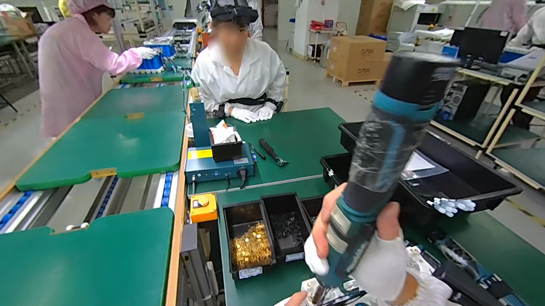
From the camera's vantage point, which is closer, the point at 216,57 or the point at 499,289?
the point at 499,289

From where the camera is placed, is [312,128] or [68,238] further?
[312,128]

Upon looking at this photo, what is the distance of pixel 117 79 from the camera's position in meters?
1.663

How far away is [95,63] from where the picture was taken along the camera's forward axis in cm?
147.6

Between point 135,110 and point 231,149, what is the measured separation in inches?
43.61

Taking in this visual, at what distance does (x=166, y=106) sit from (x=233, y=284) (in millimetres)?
1543

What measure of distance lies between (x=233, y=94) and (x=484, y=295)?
112.4 cm

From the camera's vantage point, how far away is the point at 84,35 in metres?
1.399

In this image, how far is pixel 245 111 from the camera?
123.0 centimetres

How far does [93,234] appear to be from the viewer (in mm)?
579

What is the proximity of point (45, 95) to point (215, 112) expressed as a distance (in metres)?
1.090

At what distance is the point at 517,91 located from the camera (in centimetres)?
199.0

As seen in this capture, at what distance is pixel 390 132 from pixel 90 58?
73.29 inches

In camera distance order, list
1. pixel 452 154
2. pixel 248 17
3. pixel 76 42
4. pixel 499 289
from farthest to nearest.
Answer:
pixel 76 42 → pixel 248 17 → pixel 452 154 → pixel 499 289

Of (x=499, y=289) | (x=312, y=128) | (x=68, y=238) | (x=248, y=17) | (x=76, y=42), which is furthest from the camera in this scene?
(x=76, y=42)

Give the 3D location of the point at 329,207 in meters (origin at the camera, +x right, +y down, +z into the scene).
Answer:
(0.058, 0.056, 0.242)

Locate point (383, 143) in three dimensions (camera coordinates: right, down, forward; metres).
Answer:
(0.076, -0.006, 0.161)

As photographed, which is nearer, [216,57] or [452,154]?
[452,154]

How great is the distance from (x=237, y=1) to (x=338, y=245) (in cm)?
100.8

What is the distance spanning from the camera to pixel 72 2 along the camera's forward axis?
1428 millimetres

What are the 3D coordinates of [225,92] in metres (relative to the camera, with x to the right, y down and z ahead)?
(-0.238, -0.304, 1.190)

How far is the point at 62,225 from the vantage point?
3.438 ft

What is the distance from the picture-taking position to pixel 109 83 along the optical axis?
1.643m
